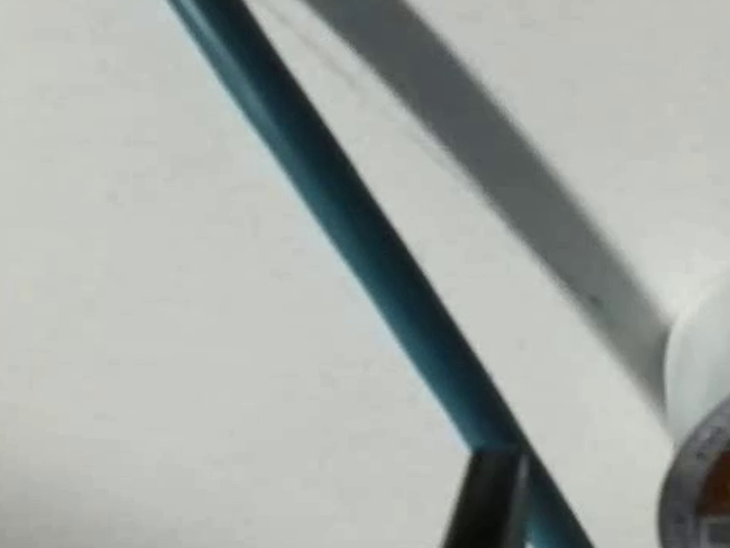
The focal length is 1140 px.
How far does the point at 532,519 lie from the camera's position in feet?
0.551

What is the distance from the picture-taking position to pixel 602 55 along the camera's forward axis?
169 millimetres

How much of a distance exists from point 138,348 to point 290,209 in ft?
0.120

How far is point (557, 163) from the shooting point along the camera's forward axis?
6.94 inches

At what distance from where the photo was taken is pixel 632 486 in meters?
0.200

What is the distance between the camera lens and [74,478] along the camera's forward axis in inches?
8.36

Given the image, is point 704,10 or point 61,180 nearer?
point 704,10

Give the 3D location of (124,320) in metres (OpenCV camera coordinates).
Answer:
(-0.038, 0.008, 0.197)

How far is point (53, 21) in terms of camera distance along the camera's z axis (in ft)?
0.582

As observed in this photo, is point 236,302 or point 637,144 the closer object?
point 637,144

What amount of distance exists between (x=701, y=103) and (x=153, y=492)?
11.6 cm

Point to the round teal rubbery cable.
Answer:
(364, 230)

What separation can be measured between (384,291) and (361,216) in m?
0.011

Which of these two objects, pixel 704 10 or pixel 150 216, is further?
pixel 150 216

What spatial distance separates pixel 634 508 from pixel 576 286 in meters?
0.046

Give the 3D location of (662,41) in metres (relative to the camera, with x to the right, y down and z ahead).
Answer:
(0.043, -0.035, 0.167)

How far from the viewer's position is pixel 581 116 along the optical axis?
173mm

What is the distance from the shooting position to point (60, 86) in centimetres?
18.1
